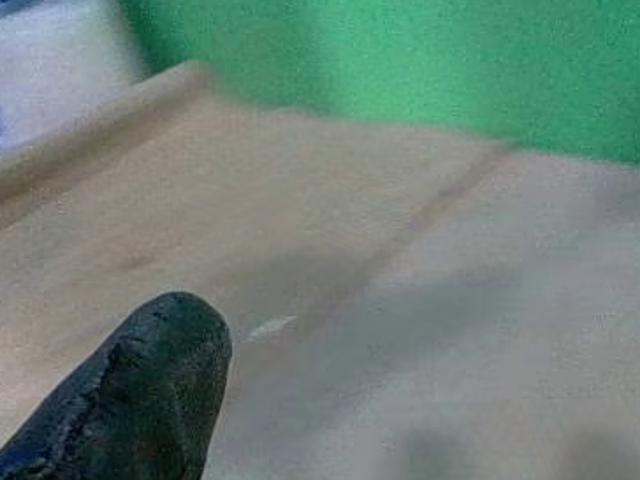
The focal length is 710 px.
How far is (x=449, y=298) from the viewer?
26.7 cm

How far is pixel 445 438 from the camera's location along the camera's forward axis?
21.2 centimetres

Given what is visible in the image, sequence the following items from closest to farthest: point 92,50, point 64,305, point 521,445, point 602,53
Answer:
1. point 521,445
2. point 602,53
3. point 64,305
4. point 92,50

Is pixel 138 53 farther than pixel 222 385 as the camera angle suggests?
Yes

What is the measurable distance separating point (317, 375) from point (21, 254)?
0.688 feet

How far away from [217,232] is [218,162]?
79 millimetres

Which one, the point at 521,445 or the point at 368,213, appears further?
the point at 368,213

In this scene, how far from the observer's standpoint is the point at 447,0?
12.70 inches

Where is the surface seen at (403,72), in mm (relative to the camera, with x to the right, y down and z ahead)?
(44, -86, 367)

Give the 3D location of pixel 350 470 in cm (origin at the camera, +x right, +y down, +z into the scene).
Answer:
(0.9, 6.9, 21.3)

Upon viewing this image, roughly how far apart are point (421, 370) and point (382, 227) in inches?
3.74

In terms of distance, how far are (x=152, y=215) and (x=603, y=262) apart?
235 millimetres

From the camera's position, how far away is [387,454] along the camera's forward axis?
214 mm

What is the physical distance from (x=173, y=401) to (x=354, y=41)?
0.32m

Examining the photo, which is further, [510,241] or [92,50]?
[92,50]

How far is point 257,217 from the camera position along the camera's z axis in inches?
14.06

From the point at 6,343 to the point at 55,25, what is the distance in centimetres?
22.3

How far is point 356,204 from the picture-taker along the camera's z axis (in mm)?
342

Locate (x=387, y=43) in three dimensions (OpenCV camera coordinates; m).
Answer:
(0.035, -0.100, 0.363)

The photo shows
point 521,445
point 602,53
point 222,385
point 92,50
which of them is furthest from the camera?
point 92,50

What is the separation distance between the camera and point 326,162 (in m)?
0.39

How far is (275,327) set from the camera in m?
0.28

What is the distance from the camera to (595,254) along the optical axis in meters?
0.26
